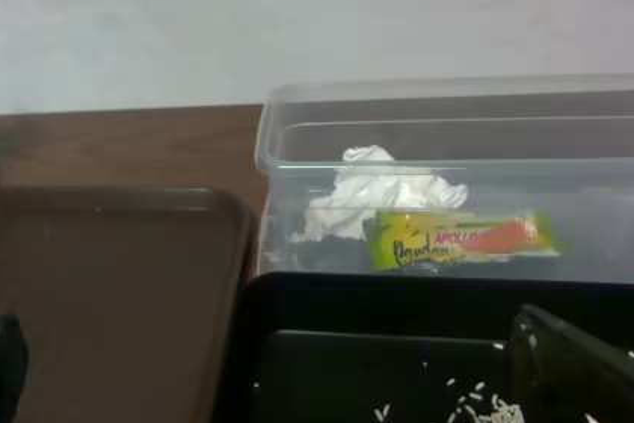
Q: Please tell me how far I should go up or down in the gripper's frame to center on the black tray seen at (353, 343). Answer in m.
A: You'd move 0.146 metres down.
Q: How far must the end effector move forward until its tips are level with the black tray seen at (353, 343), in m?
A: 0.155 metres ahead.
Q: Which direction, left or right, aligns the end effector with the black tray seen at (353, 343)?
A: For the black tray seen at (353, 343), it's right.
